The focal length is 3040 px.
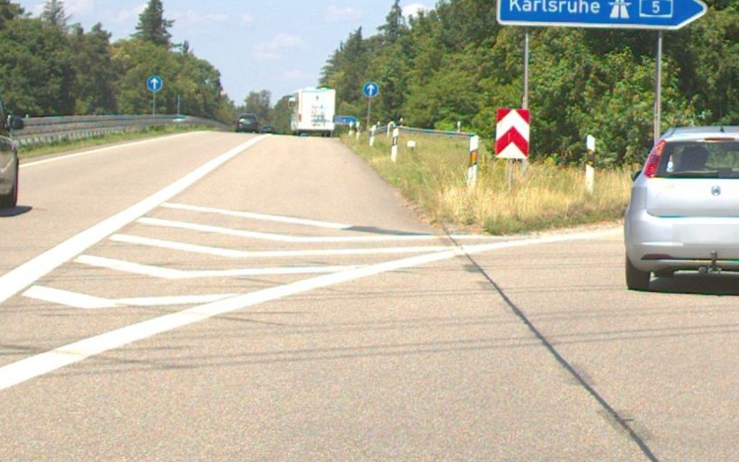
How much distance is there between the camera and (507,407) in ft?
51.8

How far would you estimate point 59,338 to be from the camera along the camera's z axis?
1951 centimetres

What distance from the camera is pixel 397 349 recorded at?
63.6ft

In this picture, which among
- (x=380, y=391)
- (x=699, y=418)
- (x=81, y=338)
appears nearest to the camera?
(x=699, y=418)

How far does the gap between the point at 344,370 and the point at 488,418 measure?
109 inches

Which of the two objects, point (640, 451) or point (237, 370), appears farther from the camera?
point (237, 370)

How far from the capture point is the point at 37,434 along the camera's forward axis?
14.2 m

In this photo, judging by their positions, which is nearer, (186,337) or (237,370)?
(237,370)

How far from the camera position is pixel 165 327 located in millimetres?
20644

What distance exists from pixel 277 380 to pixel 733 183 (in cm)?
916

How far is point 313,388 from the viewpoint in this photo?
16.7m

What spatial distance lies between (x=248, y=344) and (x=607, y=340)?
2710 millimetres

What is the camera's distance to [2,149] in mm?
36993

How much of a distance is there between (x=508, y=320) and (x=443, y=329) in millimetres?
1276

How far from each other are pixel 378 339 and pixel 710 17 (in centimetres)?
3847

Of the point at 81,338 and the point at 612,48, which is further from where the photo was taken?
the point at 612,48

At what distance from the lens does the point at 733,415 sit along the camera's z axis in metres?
15.7

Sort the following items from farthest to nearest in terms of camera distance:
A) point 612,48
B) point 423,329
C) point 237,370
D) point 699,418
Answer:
point 612,48 → point 423,329 → point 237,370 → point 699,418

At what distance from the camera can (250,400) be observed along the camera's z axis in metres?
15.9

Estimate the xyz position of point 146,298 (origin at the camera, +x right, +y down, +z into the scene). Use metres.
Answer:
(-1.72, 0.52, 23.60)

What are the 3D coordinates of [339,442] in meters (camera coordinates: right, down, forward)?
(-0.14, 0.96, 14.07)

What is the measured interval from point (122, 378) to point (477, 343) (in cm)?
365

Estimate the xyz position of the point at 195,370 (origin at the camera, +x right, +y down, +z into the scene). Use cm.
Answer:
(-100, 80, 1777)
